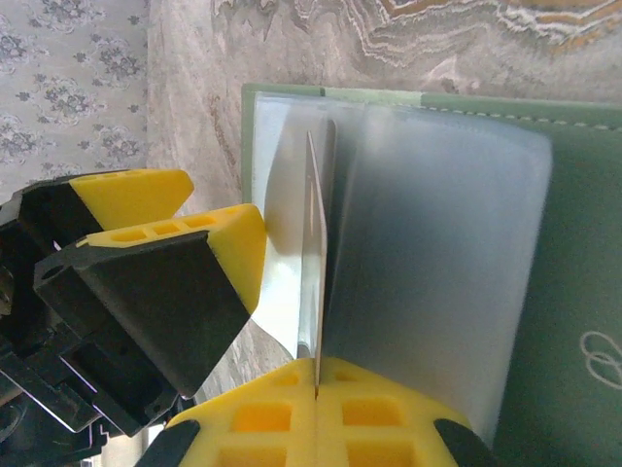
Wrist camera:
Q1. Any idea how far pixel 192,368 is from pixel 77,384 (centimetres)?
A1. About 4.2 centimetres

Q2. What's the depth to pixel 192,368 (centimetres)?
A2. About 12.6 centimetres

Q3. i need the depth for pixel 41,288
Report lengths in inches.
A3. About 3.9 inches

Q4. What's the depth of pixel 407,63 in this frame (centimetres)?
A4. About 9.5 centimetres

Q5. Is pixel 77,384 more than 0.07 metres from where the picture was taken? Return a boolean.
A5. True

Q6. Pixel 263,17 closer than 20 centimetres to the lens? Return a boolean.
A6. True

